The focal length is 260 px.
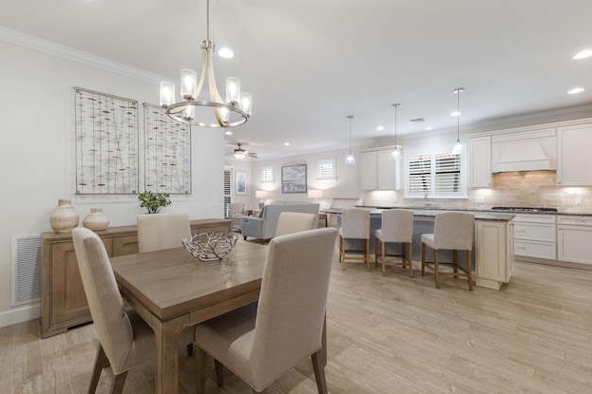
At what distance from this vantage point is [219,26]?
2.28 m

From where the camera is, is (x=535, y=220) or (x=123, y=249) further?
(x=535, y=220)

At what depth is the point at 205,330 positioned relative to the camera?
1.41 metres

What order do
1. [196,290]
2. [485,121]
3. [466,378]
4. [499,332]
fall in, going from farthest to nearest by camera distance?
[485,121], [499,332], [466,378], [196,290]

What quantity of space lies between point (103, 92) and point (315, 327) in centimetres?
325

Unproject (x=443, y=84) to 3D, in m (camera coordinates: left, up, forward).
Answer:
(-1.96, 1.50, 3.51)

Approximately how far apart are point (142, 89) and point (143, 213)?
1.49m

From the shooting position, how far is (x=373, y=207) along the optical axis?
664cm

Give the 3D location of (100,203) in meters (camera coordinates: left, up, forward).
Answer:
(2.15, -0.07, 2.89)

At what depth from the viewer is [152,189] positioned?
3.27m

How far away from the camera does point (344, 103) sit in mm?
4271

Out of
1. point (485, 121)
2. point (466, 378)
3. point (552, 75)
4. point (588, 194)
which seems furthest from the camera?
point (485, 121)

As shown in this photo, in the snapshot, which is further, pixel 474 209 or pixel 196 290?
pixel 474 209

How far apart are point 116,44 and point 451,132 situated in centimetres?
603

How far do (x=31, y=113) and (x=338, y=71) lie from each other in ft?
10.4

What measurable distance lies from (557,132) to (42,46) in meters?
7.11

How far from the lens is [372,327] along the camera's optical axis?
2426 millimetres

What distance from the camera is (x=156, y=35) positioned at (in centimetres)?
243

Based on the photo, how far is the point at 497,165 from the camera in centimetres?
495

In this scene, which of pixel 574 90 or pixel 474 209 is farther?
pixel 474 209

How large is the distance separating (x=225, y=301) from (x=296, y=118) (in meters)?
4.30

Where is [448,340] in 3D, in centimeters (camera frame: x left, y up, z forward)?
(-127, -120, 220)

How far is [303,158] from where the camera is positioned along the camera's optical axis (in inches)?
341
